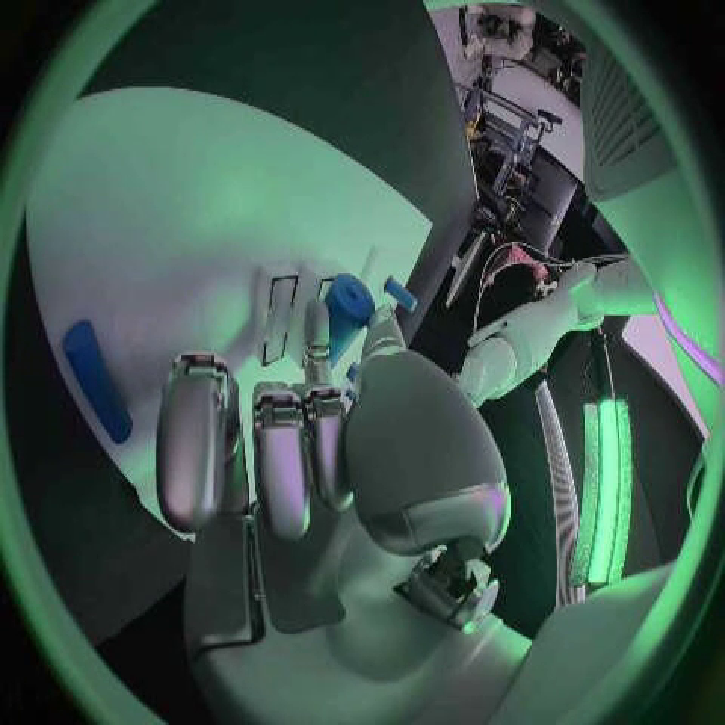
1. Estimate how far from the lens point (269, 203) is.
8.8cm
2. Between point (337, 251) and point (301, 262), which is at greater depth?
Point (337, 251)
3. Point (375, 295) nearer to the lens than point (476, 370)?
Yes
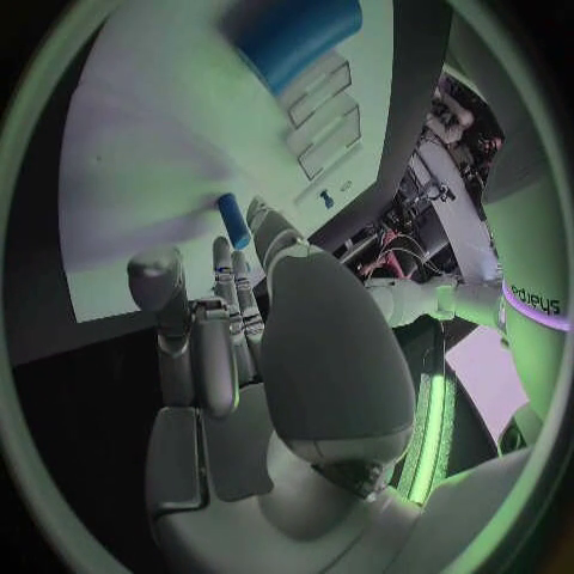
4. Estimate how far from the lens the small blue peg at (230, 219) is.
12.1cm
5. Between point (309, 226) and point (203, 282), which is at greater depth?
Point (309, 226)
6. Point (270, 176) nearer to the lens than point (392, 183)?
Yes
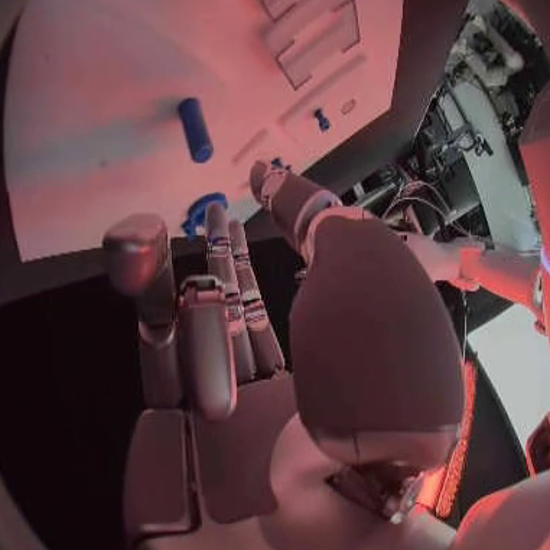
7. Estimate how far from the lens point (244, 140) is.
18.8cm
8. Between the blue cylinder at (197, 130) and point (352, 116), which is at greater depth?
Point (352, 116)
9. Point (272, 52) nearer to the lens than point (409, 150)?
Yes
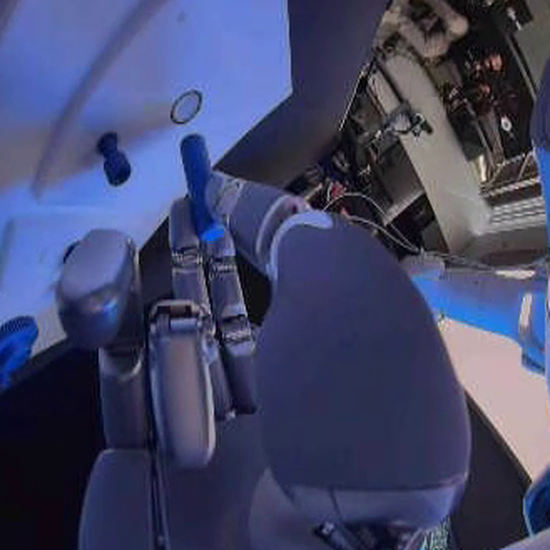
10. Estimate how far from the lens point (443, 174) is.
216.6cm
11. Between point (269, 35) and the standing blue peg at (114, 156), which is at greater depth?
Point (269, 35)
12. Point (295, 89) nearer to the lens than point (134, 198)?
No
